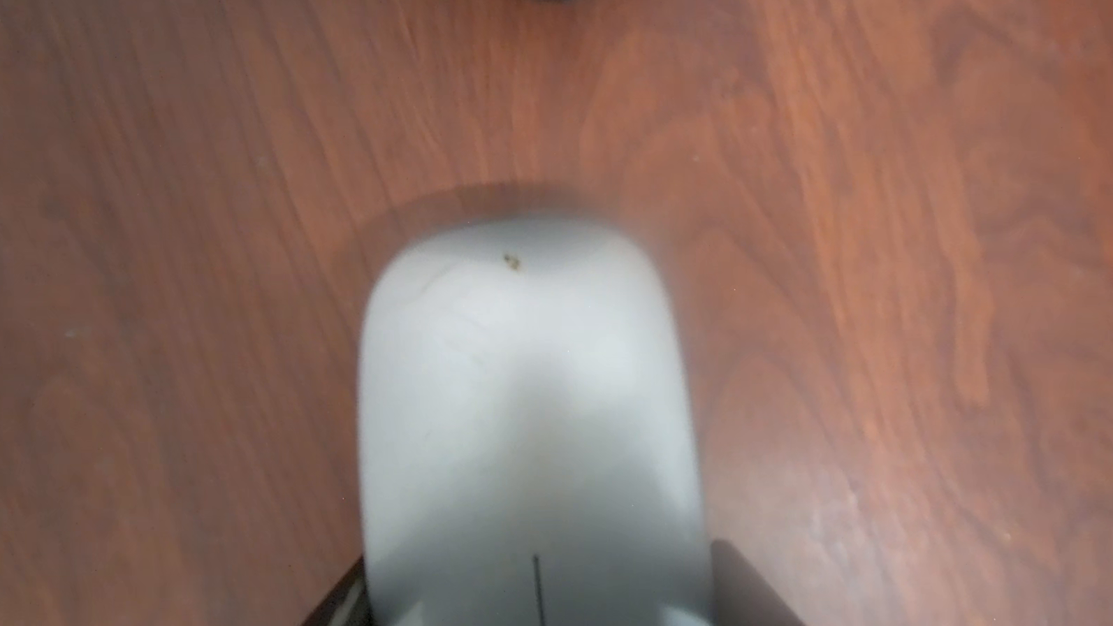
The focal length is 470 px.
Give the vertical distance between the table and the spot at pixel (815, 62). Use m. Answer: approx. 0.000 meters
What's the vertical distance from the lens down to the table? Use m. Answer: approx. 0.099 meters
